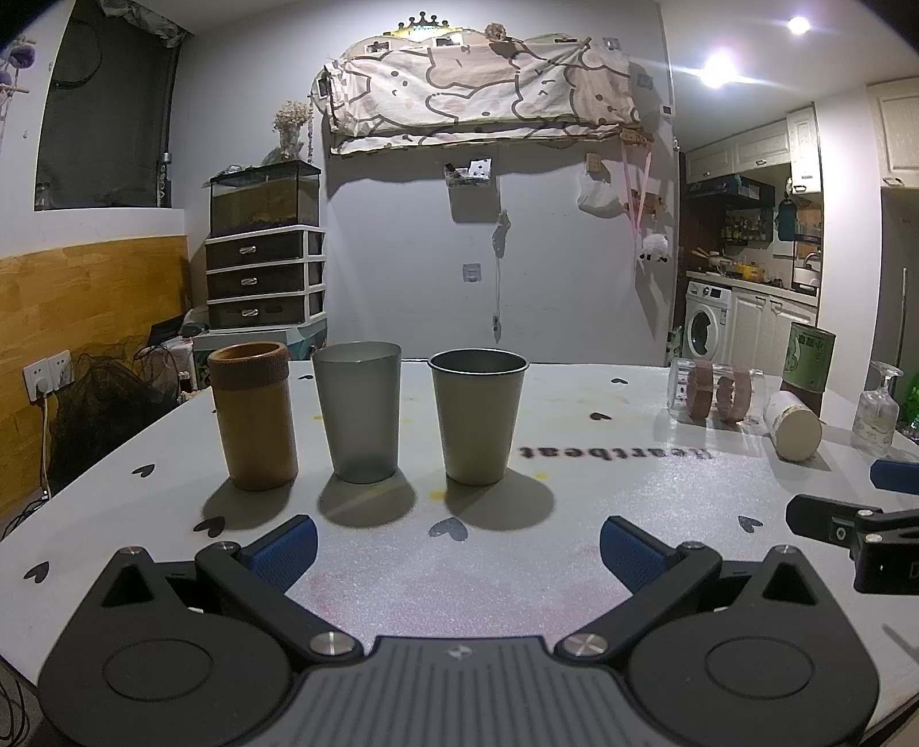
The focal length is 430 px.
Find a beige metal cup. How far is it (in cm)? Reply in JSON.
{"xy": [478, 416], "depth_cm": 33.9}
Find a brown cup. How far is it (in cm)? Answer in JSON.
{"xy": [252, 422], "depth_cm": 32.8}
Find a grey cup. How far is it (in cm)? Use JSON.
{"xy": [359, 419], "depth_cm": 34.4}
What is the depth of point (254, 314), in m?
1.098
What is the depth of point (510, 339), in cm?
133.3
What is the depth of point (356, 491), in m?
0.356
